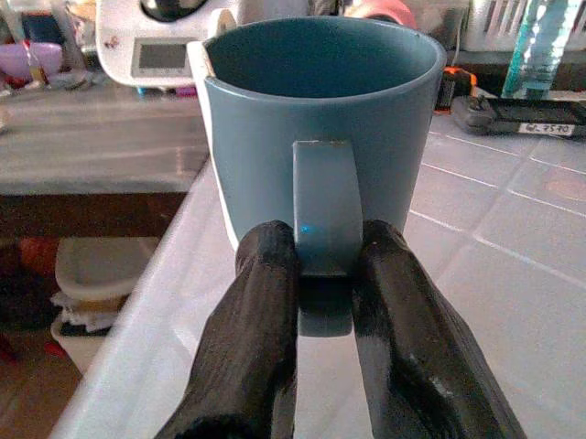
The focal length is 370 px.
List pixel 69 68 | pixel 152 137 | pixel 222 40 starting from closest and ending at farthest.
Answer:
1. pixel 222 40
2. pixel 152 137
3. pixel 69 68

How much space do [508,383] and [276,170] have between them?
162 mm

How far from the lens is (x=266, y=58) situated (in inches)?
6.18

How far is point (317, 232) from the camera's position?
0.08 m

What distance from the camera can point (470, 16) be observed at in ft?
2.07

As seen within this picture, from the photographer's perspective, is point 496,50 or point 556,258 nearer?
point 556,258

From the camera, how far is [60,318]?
0.89 meters

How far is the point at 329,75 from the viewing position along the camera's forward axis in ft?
0.54

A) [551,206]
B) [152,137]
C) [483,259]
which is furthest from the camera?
[152,137]

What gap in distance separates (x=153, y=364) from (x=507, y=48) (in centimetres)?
74.0

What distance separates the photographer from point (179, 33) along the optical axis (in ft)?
2.43

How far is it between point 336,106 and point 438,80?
0.135 feet

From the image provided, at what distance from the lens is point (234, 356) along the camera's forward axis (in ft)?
0.19

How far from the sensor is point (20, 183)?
0.41 meters

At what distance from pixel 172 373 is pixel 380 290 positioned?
0.15 m

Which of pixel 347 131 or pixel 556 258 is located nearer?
pixel 347 131

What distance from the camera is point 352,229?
79 mm

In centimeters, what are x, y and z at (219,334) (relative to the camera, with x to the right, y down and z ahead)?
(-1.2, 2.0, 6.2)

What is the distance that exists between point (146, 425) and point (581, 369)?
0.689ft

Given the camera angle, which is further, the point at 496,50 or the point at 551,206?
the point at 496,50

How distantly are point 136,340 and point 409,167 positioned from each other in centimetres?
17.1

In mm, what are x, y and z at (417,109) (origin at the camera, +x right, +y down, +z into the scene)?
(34, -29, 101)

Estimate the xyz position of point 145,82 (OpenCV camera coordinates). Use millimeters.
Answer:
(-286, -260, 722)
